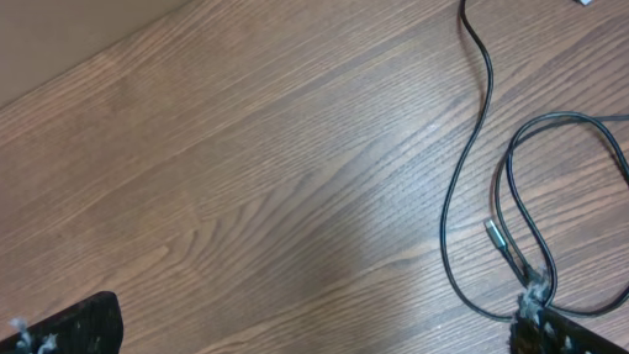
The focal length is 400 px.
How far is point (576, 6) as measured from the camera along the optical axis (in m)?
0.416

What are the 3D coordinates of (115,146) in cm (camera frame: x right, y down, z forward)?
(-23.9, -3.7, 48.4)

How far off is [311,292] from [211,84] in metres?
0.264

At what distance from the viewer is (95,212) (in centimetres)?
48.0

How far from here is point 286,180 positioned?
0.447 metres

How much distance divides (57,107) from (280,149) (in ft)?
0.961

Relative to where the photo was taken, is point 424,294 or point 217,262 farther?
point 217,262

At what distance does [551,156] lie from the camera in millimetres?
406

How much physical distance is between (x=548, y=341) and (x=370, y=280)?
0.350 meters

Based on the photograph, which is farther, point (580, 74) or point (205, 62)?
point (205, 62)

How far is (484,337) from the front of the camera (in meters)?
0.399

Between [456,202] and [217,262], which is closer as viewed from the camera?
[456,202]

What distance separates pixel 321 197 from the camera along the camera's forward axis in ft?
1.440

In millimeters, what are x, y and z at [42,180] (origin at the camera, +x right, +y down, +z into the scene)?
(-334, 4, 495)

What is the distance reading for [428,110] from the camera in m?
0.430

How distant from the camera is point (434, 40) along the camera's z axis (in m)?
0.436

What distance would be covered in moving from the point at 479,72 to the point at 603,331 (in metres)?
0.287

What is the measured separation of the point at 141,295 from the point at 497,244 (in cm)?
39.4

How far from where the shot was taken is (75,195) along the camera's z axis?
48.6 centimetres

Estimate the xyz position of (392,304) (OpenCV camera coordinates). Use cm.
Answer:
(8.2, 13.2, 41.6)
